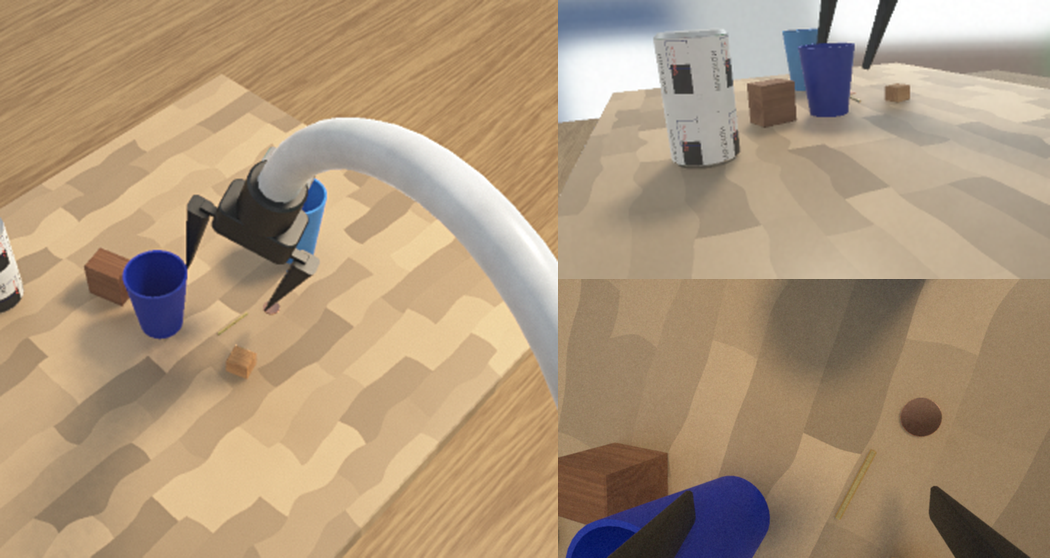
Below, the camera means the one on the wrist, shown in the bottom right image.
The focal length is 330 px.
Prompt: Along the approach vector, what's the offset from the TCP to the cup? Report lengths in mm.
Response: 8 mm

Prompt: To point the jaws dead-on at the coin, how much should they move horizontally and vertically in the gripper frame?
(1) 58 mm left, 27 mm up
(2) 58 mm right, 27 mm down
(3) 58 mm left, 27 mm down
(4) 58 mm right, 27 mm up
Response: (4)

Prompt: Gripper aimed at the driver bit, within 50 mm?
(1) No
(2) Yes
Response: (2)

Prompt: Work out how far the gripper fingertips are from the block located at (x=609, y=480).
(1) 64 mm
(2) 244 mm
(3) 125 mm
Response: (3)

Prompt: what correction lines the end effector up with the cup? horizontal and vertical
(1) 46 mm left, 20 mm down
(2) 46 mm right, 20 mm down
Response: (1)

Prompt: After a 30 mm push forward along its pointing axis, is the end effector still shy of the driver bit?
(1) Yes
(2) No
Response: (1)

